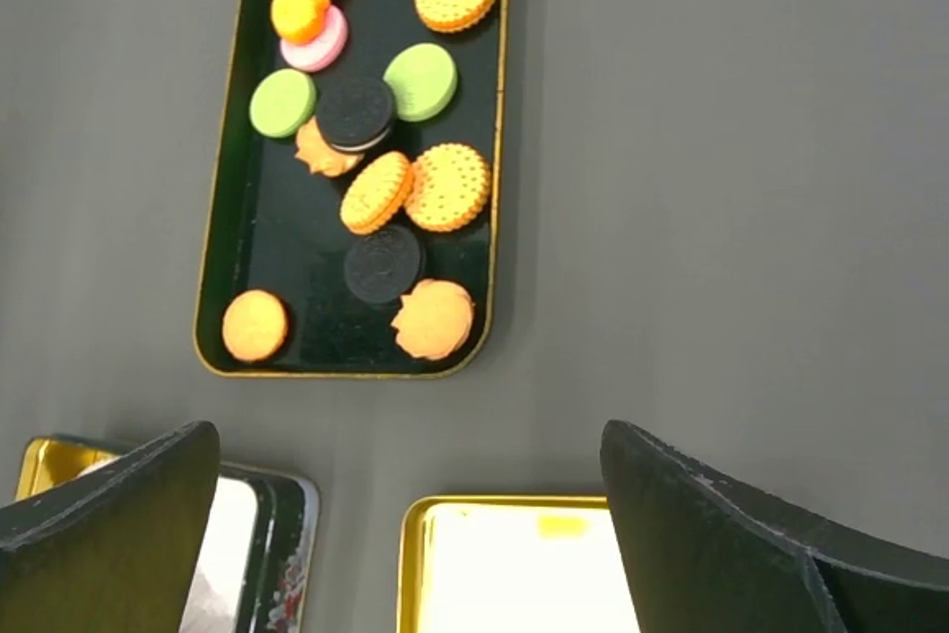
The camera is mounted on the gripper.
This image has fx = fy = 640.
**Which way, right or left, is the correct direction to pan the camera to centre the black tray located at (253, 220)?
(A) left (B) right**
(A)

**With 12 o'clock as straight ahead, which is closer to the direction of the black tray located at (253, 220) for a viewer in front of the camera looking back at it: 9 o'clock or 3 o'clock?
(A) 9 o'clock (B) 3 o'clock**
(B)

